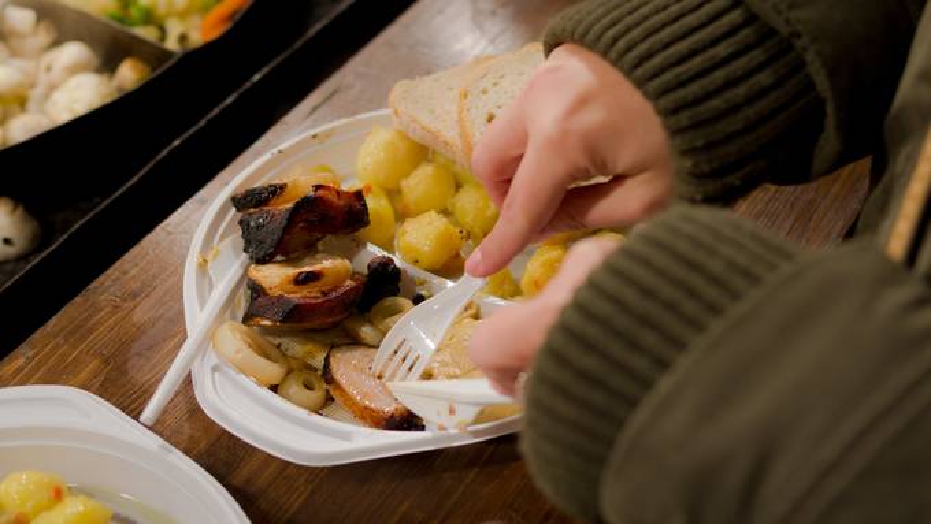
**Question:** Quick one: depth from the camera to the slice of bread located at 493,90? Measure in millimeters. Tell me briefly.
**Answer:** Around 705 mm.

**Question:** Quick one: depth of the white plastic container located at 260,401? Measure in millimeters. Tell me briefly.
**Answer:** Around 600 mm.

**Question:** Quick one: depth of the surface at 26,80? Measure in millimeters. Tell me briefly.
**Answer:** Around 898 mm.

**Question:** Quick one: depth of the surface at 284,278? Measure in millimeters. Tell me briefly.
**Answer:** Around 624 mm.

